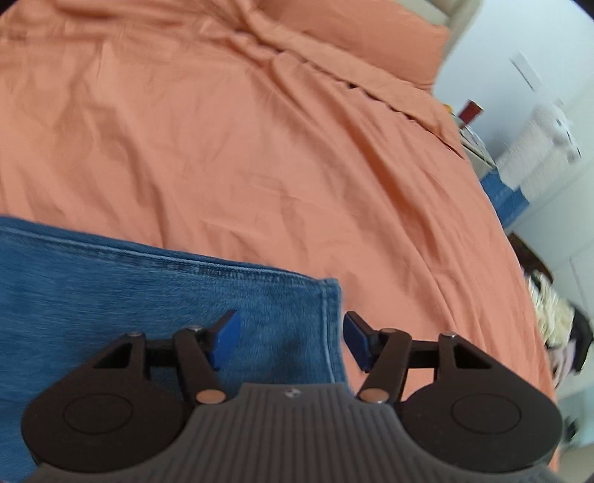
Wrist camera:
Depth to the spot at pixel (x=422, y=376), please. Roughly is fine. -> Around 9 inches.
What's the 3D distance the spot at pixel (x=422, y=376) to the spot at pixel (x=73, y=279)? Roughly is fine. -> Around 12 inches.
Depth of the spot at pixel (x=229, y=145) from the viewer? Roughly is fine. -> Around 11 inches.
